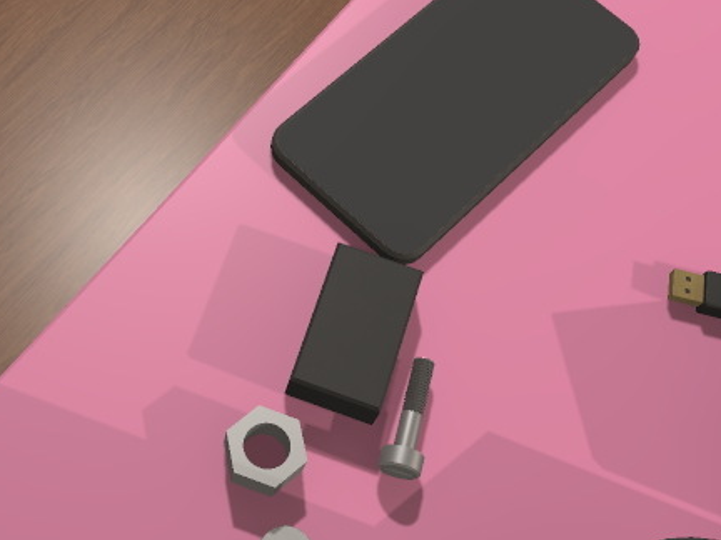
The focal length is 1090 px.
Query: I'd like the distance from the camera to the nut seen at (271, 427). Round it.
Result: about 38 cm
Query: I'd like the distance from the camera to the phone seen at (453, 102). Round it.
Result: about 45 cm
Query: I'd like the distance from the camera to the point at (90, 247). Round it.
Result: about 121 cm
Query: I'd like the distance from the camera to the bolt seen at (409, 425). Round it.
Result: about 38 cm
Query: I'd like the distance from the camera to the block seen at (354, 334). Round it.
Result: about 39 cm
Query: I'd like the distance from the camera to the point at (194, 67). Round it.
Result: about 134 cm
